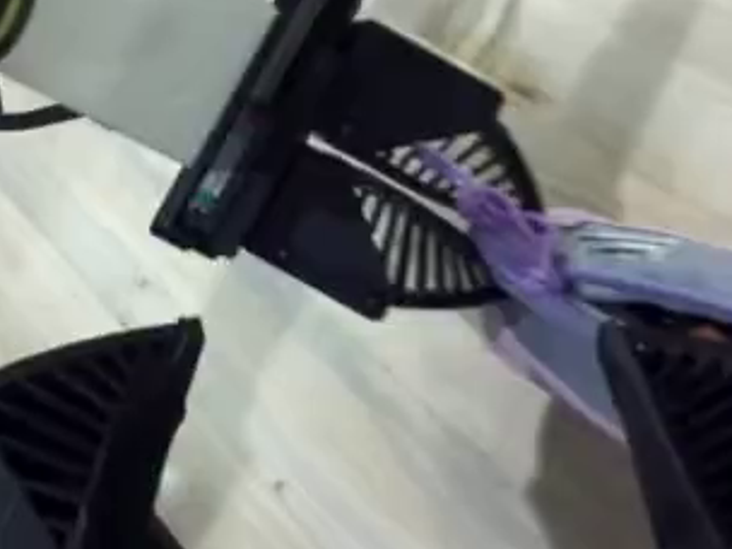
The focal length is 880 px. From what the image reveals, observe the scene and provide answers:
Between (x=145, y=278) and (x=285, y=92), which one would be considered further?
(x=145, y=278)

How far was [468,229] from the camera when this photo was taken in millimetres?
306

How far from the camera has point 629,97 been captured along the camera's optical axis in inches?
14.69

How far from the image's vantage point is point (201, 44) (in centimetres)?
24.2

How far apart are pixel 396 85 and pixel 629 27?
0.146 metres

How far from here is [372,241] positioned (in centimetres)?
29.1

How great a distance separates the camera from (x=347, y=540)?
1.374 feet

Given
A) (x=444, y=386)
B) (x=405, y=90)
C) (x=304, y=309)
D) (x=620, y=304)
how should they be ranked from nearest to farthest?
(x=620, y=304) < (x=405, y=90) < (x=444, y=386) < (x=304, y=309)

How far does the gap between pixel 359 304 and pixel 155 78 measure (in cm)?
10.2

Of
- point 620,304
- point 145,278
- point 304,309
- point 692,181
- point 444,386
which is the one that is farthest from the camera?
point 145,278

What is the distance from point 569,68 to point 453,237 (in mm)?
130

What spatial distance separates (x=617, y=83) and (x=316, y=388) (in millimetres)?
203

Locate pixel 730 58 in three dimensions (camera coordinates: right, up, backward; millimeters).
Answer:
(148, 88, -352)

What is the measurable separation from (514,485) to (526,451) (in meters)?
0.016

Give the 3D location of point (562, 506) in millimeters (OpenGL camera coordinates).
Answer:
(82, -97, -366)

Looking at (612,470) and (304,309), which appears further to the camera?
(304,309)

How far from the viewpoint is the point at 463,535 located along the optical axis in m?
0.388

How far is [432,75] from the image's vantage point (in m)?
0.287

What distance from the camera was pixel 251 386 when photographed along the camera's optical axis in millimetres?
464

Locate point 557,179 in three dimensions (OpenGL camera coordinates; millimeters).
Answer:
(85, 42, -386)

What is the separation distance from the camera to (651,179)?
0.363 metres

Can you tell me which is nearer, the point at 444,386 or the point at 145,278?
the point at 444,386

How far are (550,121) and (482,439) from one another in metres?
0.145
